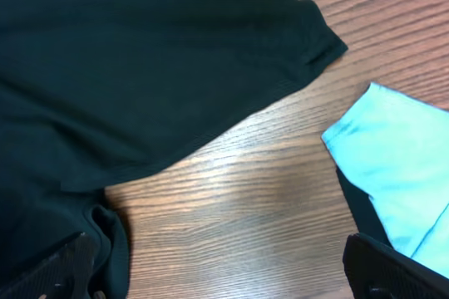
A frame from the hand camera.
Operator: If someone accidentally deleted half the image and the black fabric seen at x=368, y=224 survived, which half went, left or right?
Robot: Left.
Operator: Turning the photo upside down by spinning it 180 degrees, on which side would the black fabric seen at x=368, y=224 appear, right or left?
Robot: Left.
